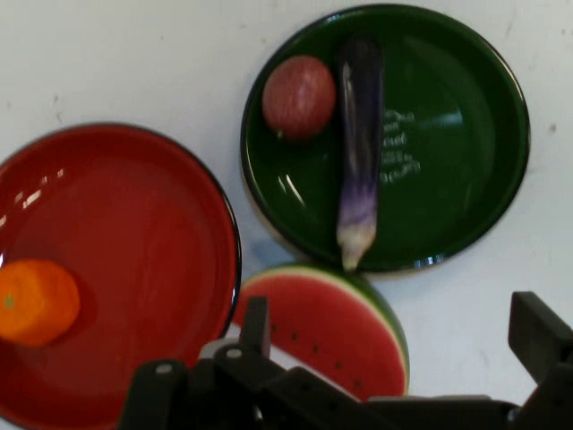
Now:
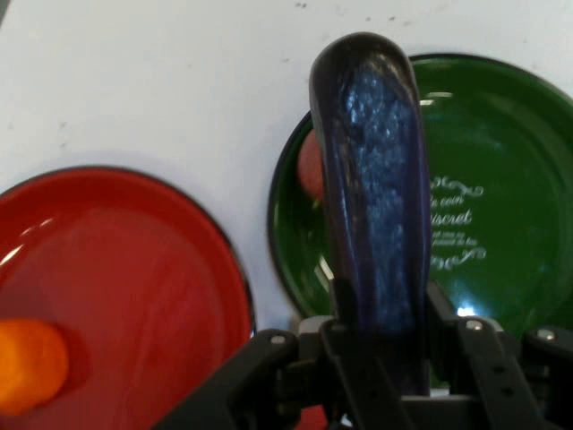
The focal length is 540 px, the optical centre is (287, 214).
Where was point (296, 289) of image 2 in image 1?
[270, 207]
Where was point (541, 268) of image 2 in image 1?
[464, 171]
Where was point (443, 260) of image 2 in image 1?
[387, 174]
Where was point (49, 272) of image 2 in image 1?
[56, 223]
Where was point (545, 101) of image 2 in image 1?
[455, 38]
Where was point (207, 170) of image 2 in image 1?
[184, 124]
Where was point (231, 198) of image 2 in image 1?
[208, 145]
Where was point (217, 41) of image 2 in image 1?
[182, 17]
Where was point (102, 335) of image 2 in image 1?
[108, 268]
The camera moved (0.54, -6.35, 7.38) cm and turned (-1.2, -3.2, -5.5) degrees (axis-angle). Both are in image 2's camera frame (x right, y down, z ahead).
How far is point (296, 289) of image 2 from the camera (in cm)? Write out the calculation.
In image 1: (270, 207)
Lens distortion: small
Without the rotation = (270, 207) rotated by (1.2, 3.2, 5.5) degrees = (301, 196)
Shift in y = 196 - 289 = -93 px
Pixels from centre = 196 - 214 = -18 px
Depth = (focal length × move down - pixels from centre × move ahead) / shift = (540 × (-6.35) - (-18) × 7.38) / (-93) = (-3429 - (-132.84)) / (-93) = -3296.16 / (-93) = 35.4 cm
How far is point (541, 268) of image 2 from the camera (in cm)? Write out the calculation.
In image 1: (464, 171)
Lens distortion: small
Without the rotation = (464, 171) rotated by (1.2, 3.2, 5.5) degrees = (502, 178)
Shift in y = 178 - 268 = -90 px
Pixels from centre = 178 - 214 = -36 px
Depth = (focal length × move down - pixels from centre × move ahead) / shift = (540 × (-6.35) - (-36) × 7.38) / (-90) = (-3429 - (-265.68)) / (-90) = -3163.32 / (-90) = 35.1 cm
